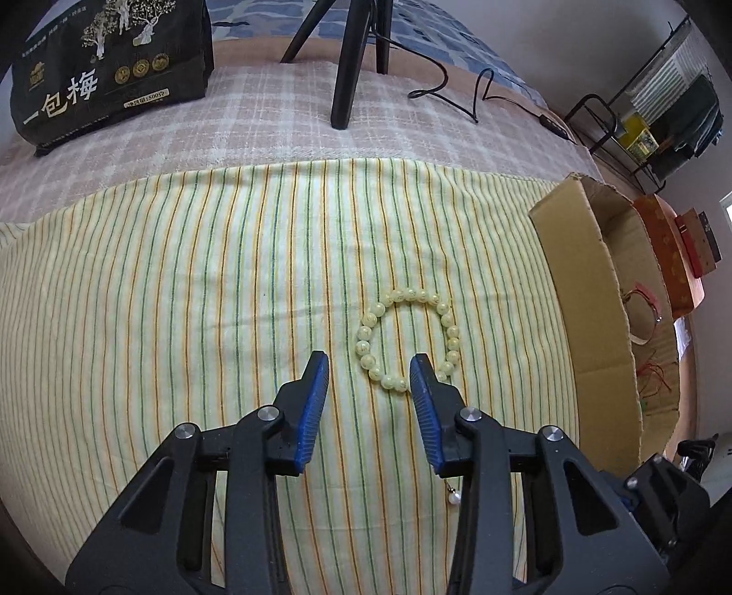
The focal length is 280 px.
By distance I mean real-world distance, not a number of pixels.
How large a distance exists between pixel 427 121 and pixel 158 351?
0.280 m

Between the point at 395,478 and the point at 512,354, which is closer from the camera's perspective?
the point at 395,478

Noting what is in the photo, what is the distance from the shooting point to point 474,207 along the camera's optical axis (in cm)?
19.8

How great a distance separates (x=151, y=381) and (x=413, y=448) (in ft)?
0.457

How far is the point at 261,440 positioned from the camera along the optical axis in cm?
6.3

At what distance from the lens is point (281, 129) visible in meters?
0.183

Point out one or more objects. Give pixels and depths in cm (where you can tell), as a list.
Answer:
- striped cloth [182,284]: 12.6 cm
- bead bracelet [409,338]

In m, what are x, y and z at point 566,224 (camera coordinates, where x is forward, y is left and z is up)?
(0.177, -0.157, 0.051)

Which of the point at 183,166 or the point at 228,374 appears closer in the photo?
the point at 228,374

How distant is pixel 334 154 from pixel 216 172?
8.3 centimetres

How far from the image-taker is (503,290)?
179 millimetres

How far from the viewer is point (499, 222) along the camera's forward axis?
20.3cm

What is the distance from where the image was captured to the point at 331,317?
0.142 metres

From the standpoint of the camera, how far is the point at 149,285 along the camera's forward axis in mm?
119

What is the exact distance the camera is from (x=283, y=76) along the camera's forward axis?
212 mm

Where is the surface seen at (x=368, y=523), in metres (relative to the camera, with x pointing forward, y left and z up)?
(0.108, -0.001, -0.121)

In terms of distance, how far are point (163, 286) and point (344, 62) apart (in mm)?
210

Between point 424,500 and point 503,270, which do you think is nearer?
point 424,500
